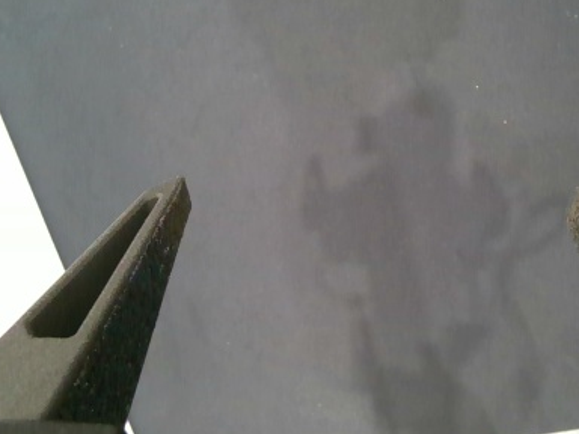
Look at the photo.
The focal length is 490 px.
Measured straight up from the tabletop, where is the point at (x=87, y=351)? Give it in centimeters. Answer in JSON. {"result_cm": 26.4}
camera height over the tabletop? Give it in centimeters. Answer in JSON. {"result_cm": 32.5}
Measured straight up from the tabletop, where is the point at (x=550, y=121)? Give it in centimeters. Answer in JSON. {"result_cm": 0.0}
